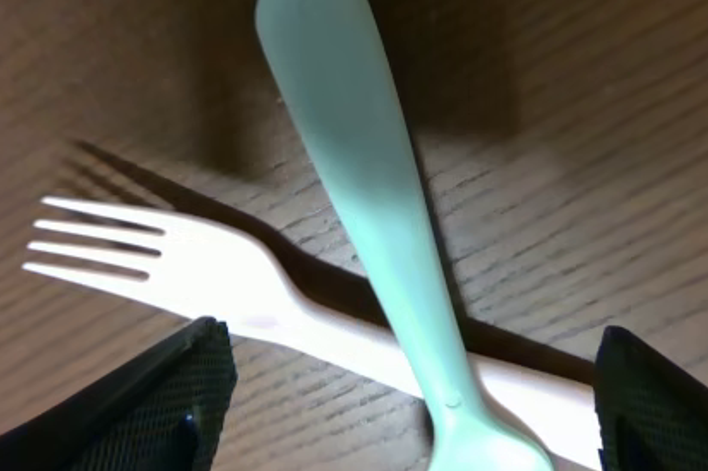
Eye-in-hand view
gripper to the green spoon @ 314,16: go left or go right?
Left
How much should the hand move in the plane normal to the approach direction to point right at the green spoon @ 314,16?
Left 1.8 cm and up 5.3 cm
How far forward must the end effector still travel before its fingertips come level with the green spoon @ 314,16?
3.8 cm
